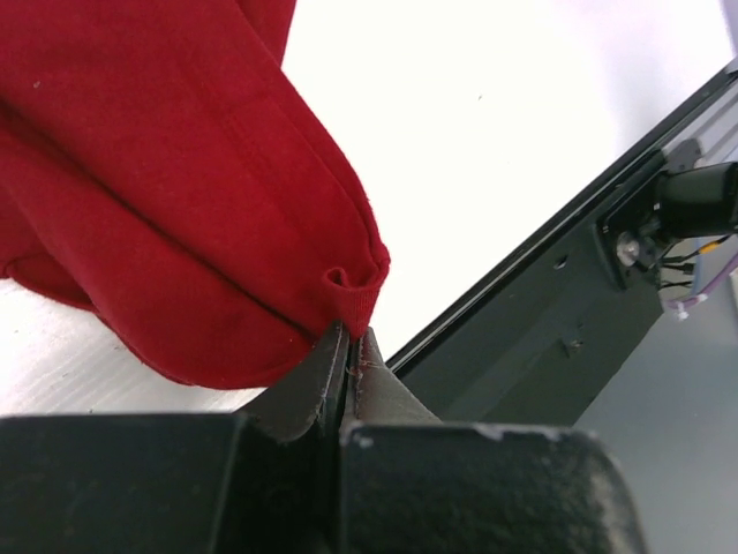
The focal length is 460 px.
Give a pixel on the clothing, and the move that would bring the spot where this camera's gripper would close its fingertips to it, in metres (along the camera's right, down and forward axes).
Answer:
[174,173], offset (-0.075, -0.062, 0.039)

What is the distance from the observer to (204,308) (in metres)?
0.200

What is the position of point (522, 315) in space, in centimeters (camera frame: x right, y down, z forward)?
(11.5, 2.4, 33.2)

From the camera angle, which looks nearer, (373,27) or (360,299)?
(360,299)

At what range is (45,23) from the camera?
0.560ft

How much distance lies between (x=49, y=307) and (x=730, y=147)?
2.173 ft

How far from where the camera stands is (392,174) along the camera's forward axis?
0.898 ft

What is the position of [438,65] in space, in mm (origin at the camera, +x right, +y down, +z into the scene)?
(47, -141, 294)

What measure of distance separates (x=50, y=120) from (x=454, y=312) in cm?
23.4

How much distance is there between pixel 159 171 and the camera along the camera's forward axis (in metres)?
0.186

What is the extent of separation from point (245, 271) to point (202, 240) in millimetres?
23

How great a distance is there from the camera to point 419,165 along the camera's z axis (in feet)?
0.933

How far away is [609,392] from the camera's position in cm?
38.6

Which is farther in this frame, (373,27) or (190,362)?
(373,27)

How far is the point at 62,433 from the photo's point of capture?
0.032 m

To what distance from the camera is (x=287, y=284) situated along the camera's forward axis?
0.216m

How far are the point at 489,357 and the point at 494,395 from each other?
2.7 centimetres
